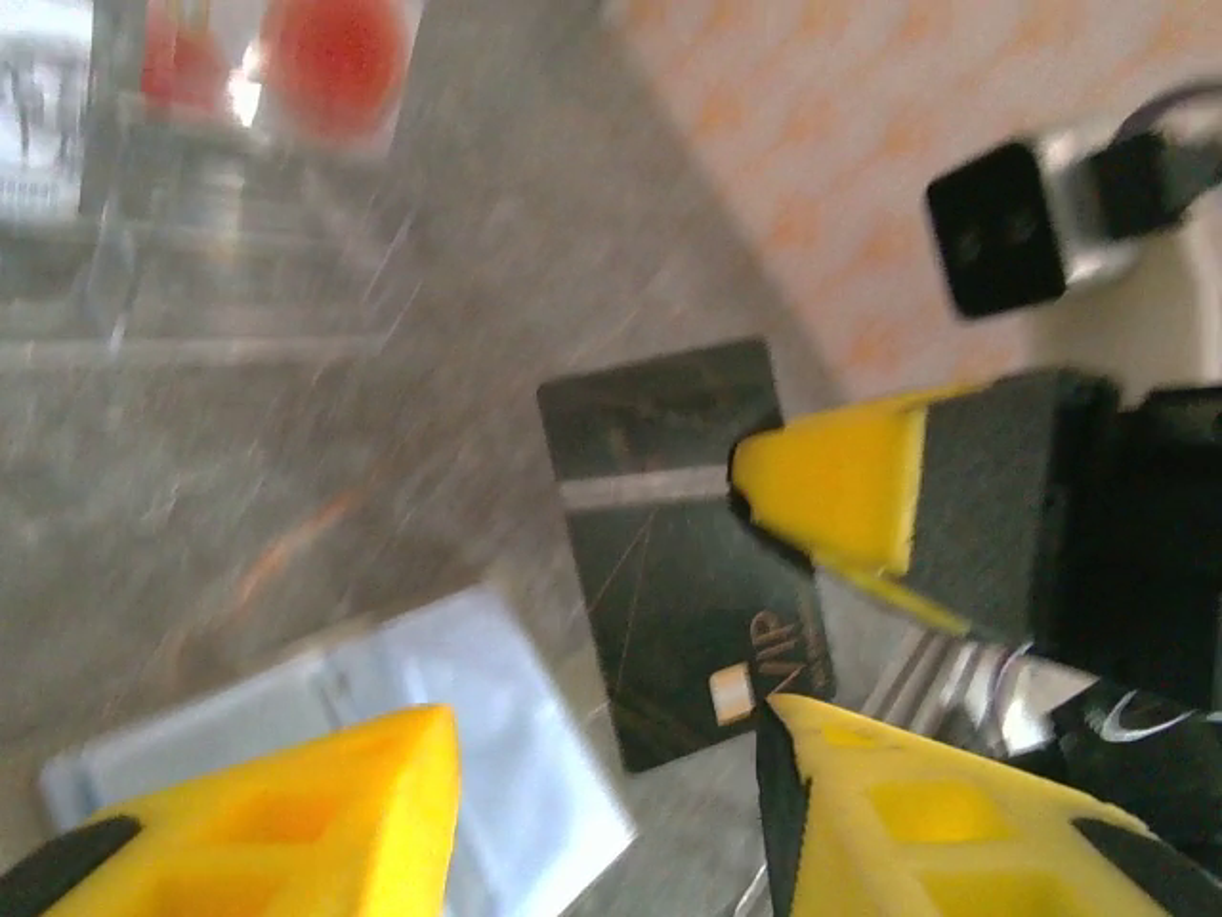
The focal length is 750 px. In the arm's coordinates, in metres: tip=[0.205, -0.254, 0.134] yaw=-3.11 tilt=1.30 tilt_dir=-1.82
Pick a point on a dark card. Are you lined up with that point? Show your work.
Dark card: pixel (667, 553)
Spot straight below the gripper: (206, 904)
Offset right in the image: about 0.035 m
Offset up in the image: about 0.054 m
Image right, in the arm's axes = (cos(yaw), sin(yaw)) = (cos(-3.11), sin(-3.11)) = (-1.000, -0.032)
Image up, in the arm's axes = (-sin(yaw), cos(yaw)) = (0.032, -1.000)
Move = offset right * image right + offset up * image up = 0.035 * (-1.000, -0.032) + 0.054 * (0.032, -1.000) = (-0.033, -0.055) m
New position = tip + move = (0.205, -0.254) + (-0.033, -0.055) = (0.172, -0.309) m
Distance to move = sqrt((-0.033)^2 + (-0.055)^2) = 0.064 m
Lined up (within 0.02 m)? 0.064 >= 0.02, so no
